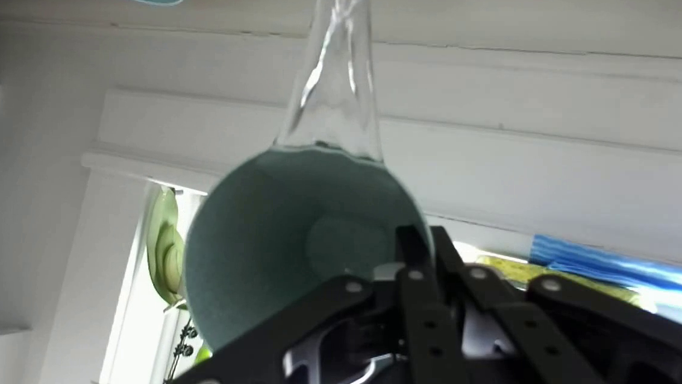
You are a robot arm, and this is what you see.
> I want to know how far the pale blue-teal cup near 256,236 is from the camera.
0.192 m
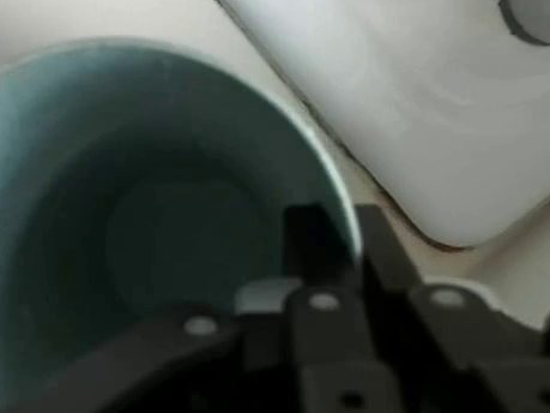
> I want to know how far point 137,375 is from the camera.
0.108 m
